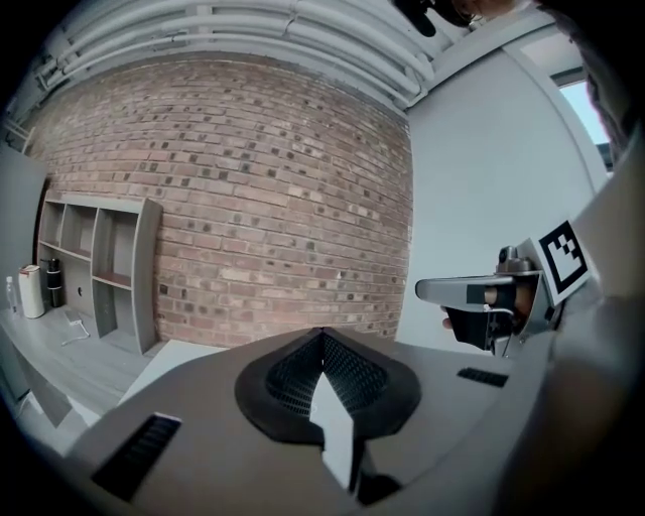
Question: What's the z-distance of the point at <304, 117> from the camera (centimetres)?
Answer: approx. 66.4 cm

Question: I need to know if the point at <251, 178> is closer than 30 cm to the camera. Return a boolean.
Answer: false

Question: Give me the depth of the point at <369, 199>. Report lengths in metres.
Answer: approx. 0.821 m

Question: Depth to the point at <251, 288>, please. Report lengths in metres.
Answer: approx. 0.606 m

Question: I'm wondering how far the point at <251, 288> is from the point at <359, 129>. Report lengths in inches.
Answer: approx. 43.8 in

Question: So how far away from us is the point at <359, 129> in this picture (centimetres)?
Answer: approx. 79.6 cm

